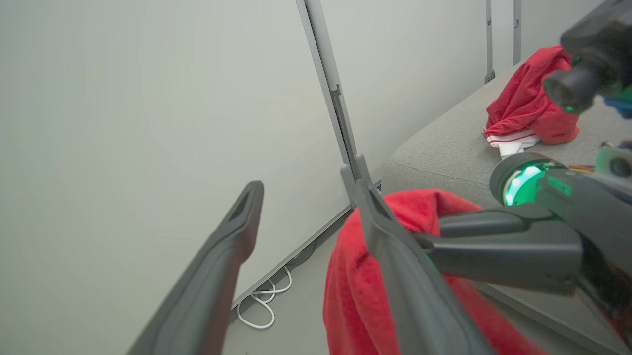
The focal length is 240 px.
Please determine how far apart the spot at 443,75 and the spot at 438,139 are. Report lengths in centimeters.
Around 73.1 cm.

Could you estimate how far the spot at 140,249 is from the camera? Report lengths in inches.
Close to 21.4 in.

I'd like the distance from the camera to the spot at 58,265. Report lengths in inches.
Depth: 18.0 in.

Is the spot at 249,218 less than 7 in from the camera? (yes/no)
Yes.

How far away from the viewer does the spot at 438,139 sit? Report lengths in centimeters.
57.0 cm from the camera.

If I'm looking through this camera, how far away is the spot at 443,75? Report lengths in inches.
Roughly 44.2 in.

